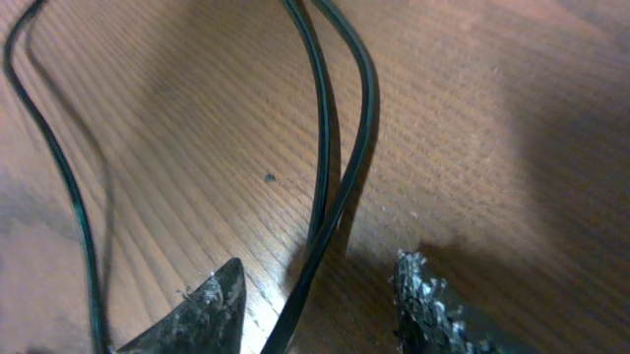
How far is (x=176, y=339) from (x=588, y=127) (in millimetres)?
130

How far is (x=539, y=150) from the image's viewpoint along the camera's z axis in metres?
0.104

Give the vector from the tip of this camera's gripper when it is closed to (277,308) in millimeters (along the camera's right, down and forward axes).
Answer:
(-12, 13, 19)

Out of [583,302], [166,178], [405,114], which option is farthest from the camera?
[166,178]

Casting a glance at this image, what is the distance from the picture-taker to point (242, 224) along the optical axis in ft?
0.417

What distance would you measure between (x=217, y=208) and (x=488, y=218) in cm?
10.1

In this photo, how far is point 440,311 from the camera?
0.064 meters

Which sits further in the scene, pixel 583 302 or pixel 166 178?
pixel 166 178

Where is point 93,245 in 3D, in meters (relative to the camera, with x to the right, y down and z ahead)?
(-0.101, 0.032, 0.146)

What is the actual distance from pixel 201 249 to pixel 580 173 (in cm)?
13.6

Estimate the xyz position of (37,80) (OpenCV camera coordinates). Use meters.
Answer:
(-0.169, -0.059, 0.195)

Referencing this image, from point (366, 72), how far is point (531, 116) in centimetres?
6.1

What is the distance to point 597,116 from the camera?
10.2cm

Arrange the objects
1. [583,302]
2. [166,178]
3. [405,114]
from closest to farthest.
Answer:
[583,302], [405,114], [166,178]

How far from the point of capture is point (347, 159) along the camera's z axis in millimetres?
122

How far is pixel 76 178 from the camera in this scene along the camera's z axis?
16.1 cm

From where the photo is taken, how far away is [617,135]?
0.099 m

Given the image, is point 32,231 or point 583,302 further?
point 32,231

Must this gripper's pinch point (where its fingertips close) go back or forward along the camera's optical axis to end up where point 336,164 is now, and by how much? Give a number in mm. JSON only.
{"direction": "forward", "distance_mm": 28}

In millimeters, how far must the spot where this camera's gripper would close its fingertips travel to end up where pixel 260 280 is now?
31

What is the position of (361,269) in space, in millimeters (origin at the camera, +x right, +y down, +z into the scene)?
(17, 32, 109)

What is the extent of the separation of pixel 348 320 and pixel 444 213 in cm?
4.8

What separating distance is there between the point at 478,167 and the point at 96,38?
0.218m

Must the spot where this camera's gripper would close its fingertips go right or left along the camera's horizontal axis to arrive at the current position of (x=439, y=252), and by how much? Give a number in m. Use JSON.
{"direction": "right", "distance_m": 0.042}

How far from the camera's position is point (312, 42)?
0.141 meters

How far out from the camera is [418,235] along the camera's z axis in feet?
0.352

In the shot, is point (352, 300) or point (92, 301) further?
point (92, 301)
